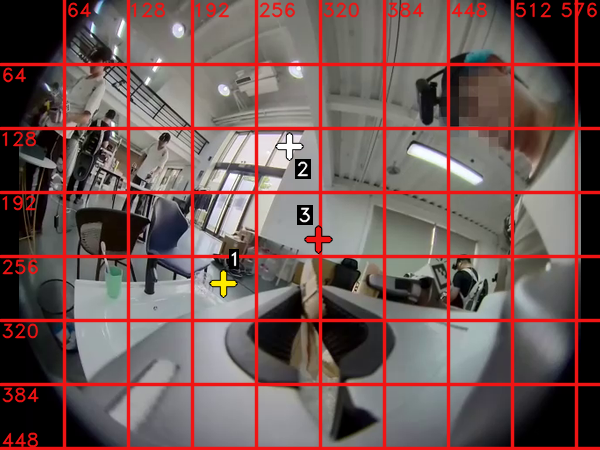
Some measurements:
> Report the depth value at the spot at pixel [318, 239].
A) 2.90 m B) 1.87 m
A)
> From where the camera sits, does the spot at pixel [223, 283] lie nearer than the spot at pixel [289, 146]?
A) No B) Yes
B)
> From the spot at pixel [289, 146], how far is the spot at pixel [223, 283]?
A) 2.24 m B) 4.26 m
B)
